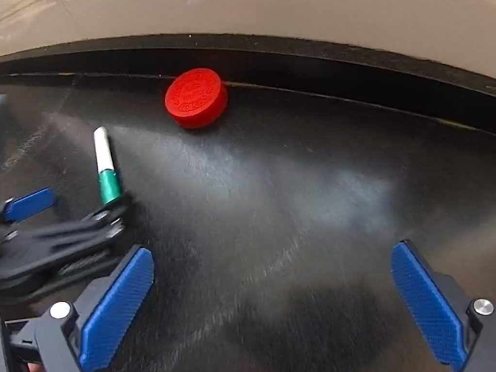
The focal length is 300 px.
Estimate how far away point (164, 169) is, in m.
0.22
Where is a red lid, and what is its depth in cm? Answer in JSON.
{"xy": [197, 98], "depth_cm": 21.9}
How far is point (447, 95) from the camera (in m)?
0.18
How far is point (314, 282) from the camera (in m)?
0.17
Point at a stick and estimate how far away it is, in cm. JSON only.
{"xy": [106, 167], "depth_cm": 20.9}
